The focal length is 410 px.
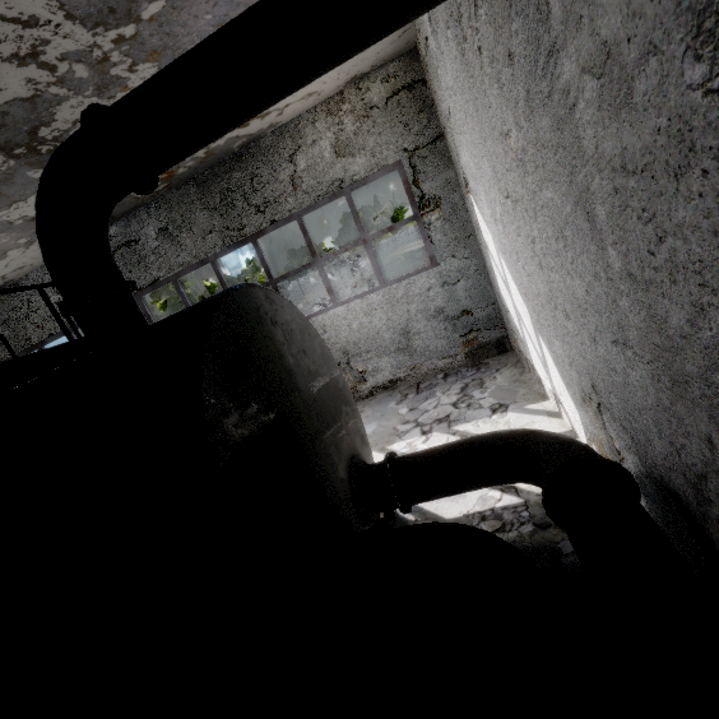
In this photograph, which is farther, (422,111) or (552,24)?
(422,111)

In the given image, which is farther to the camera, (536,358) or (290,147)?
(290,147)

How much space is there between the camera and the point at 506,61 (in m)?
3.53

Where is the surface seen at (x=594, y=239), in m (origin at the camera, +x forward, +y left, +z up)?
(2.96, -1.63, 0.83)

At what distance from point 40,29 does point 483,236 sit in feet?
23.8

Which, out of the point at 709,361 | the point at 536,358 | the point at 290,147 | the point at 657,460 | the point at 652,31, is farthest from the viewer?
the point at 290,147

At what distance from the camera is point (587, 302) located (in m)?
3.58

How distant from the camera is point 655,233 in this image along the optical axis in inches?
85.5

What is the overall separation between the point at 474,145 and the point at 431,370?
224 inches

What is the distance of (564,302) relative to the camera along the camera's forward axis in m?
4.29

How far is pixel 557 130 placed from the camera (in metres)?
2.97

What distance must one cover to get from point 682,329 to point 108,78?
6.89m

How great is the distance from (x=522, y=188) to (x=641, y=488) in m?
3.15

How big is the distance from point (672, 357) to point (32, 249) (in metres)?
12.7

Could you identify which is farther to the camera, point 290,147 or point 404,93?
point 290,147

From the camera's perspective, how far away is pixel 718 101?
4.94ft

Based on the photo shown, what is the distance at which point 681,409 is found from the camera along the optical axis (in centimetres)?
254

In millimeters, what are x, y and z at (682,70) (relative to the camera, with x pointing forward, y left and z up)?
(1626, -1192, 1064)

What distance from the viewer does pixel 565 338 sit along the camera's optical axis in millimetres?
4737

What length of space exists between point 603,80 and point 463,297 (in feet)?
26.2

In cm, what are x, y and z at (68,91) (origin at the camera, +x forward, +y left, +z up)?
(527, 377, 346)

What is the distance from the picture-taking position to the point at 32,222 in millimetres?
8471

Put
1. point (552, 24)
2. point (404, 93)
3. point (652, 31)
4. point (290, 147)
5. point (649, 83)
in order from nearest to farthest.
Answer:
point (652, 31) < point (649, 83) < point (552, 24) < point (404, 93) < point (290, 147)
